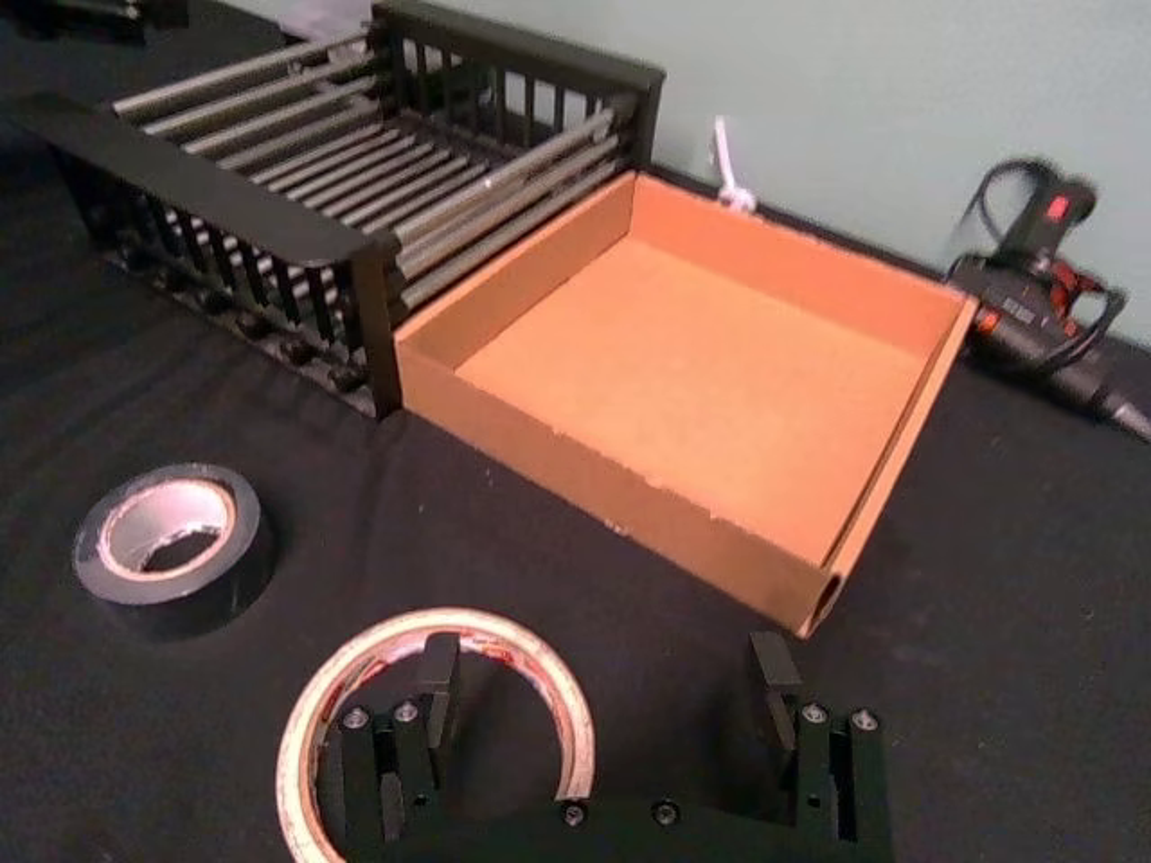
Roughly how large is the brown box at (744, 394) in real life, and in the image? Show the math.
Actual span ≈ 20.0 cm
Opposite edges: (492, 263), (896, 473)
Span in pixels = sqrt((896 - 492)^2 + (473 - 263)^2) = 455 px
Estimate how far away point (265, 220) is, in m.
0.265
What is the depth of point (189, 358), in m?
0.339
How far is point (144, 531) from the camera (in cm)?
25.6
